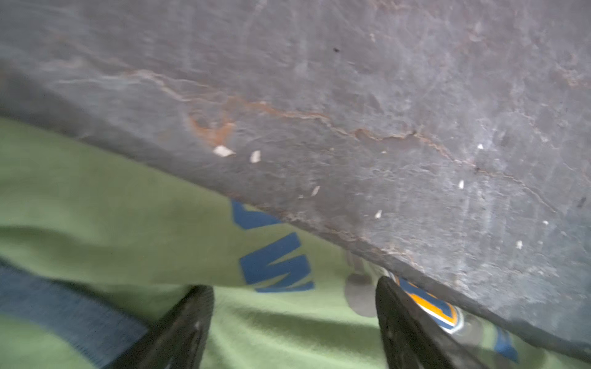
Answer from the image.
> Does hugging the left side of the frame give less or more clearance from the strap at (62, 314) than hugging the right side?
less
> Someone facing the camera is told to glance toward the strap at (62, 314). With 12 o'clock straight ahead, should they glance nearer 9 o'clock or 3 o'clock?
3 o'clock
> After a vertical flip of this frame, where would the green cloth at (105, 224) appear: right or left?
left
